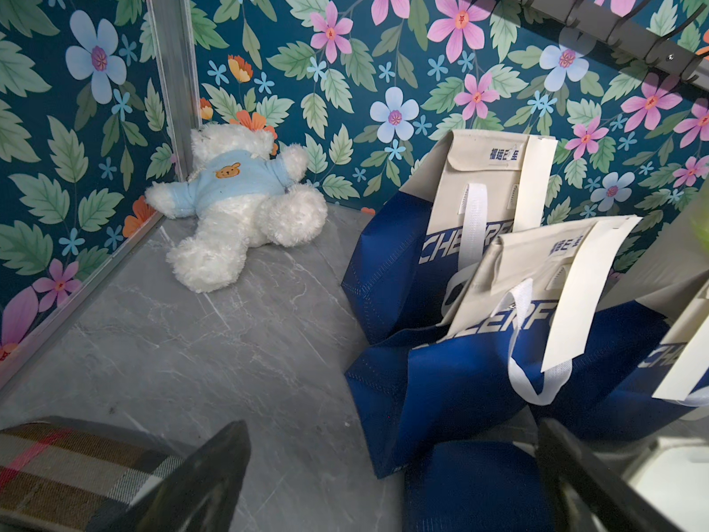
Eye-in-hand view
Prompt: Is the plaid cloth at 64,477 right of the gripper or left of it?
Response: left

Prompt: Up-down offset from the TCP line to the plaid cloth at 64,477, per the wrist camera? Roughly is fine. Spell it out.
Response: thirteen centimetres down

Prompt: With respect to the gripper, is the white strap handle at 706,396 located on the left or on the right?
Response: right

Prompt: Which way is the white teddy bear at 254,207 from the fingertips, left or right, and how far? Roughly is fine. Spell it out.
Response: twenty centimetres to the left

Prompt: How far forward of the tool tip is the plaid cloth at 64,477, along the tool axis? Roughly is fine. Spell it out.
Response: six centimetres

